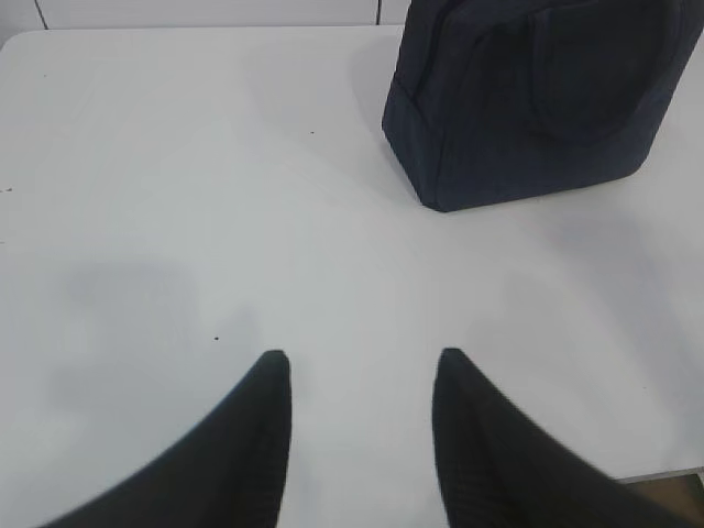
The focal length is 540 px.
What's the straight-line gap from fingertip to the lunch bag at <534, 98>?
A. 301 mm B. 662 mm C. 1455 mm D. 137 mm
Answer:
A
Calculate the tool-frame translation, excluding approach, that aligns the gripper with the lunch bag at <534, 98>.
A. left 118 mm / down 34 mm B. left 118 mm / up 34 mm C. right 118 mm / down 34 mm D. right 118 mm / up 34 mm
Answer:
D
